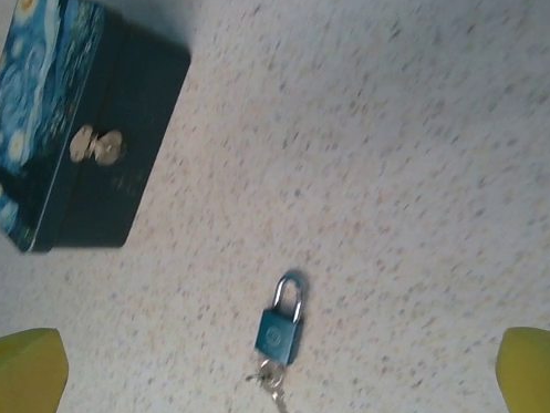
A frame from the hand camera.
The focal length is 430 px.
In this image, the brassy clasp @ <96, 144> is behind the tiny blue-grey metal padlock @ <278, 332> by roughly 38mm.
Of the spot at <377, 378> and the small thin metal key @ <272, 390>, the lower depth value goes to the spot at <377, 378>.
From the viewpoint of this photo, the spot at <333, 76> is 246mm away.
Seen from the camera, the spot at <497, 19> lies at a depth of 197mm.
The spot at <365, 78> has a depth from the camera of 234mm.
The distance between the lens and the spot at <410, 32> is 221mm.
